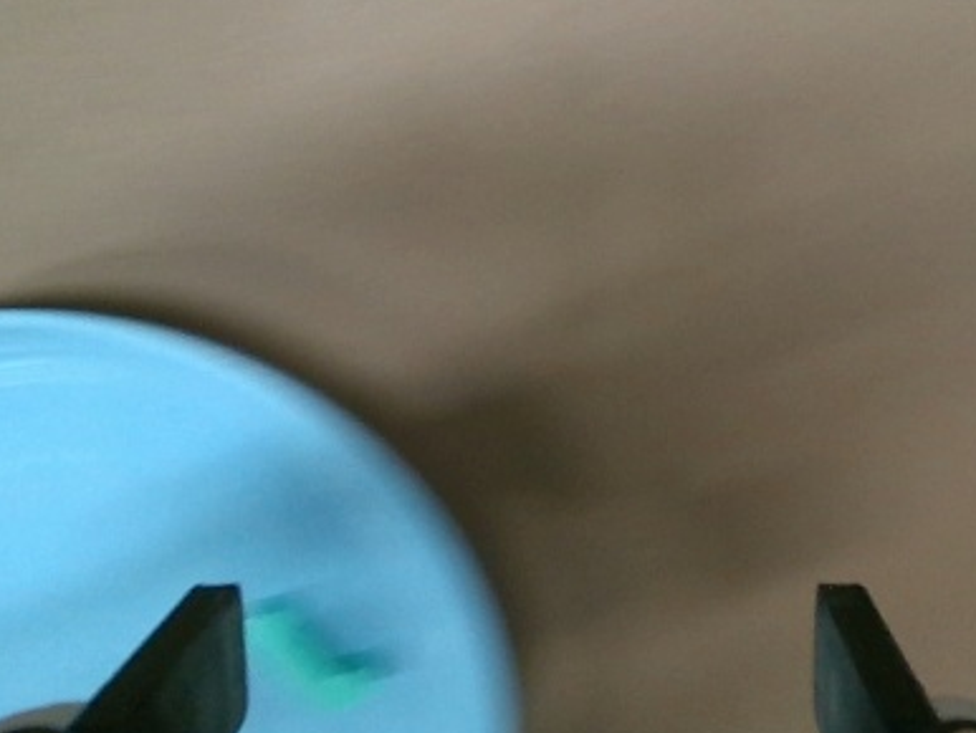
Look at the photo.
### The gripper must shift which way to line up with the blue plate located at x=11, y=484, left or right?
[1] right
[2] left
[2] left

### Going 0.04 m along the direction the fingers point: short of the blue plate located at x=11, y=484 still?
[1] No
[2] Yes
[2] Yes

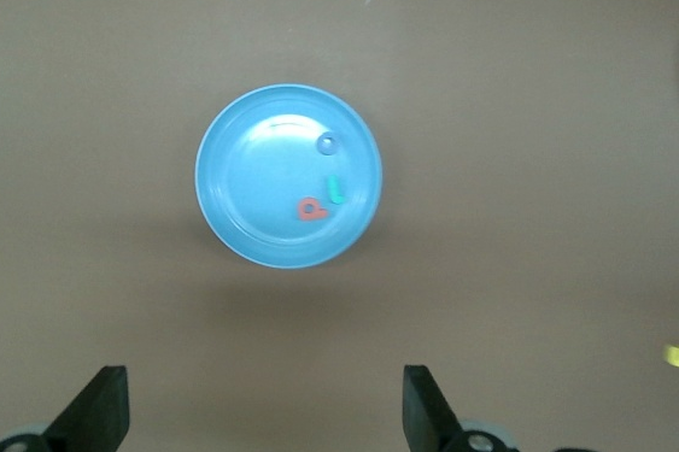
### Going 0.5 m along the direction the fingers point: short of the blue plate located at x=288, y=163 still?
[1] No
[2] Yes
[1] No

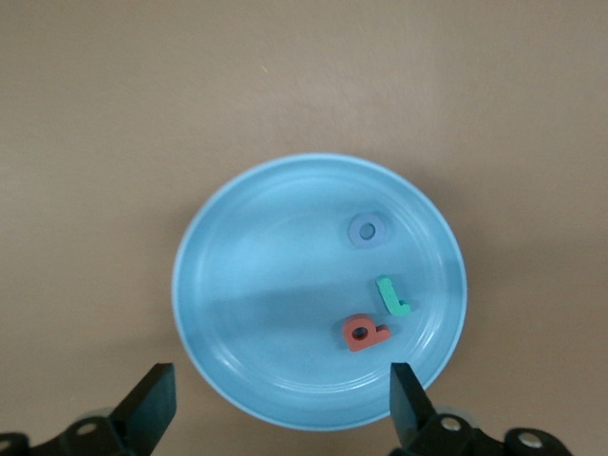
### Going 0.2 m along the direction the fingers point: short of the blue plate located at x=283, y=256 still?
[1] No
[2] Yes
[1] No

